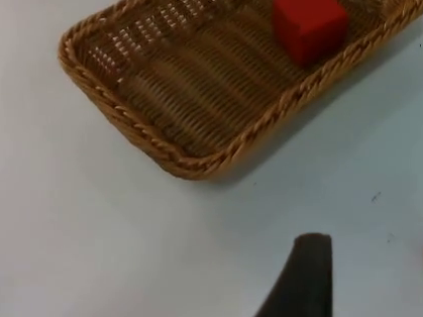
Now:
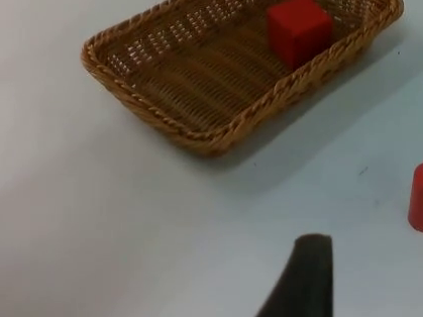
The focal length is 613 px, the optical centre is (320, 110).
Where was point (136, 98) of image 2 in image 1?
[120, 111]
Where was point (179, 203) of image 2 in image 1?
[169, 230]
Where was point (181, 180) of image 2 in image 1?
[172, 200]
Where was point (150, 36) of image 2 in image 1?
[138, 23]
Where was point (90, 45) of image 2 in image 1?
[68, 40]
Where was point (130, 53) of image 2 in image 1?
[115, 43]
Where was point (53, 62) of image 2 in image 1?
[29, 42]
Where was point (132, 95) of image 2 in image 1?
[116, 107]
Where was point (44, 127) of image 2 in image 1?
[19, 127]
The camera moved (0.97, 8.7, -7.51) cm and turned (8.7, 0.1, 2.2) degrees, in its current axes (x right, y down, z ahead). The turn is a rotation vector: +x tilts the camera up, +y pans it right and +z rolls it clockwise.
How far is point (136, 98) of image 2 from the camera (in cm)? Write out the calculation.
In image 1: (120, 111)
Lens distortion: small
Without the rotation = (120, 111) rotated by (-8.7, -0.1, -2.2) degrees = (118, 213)
Parallax in y = 213 - 98 = 115 px
Pixels from centre = 213 - 110 = 103 px
Depth = (focal length · move down - pixels from centre · move ahead) / parallax = (613 · 8.7 - 103 · (-7.51)) / 115 = (5333.1 - (-773.53)) / 115 = 6106.63 / 115 = 53.1 cm
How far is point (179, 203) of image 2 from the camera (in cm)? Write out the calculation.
In image 1: (169, 230)
Lens distortion: small
Without the rotation = (169, 230) rotated by (-8.7, -0.1, -2.2) degrees = (168, 337)
Parallax in y = 337 - 203 = 134 px
Pixels from centre = 337 - 110 = 227 px
Depth = (focal length · move down - pixels from centre · move ahead) / parallax = (613 · 8.7 - 227 · (-7.51)) / 134 = (5333.1 - (-1704.77)) / 134 = 7037.87 / 134 = 52.5 cm
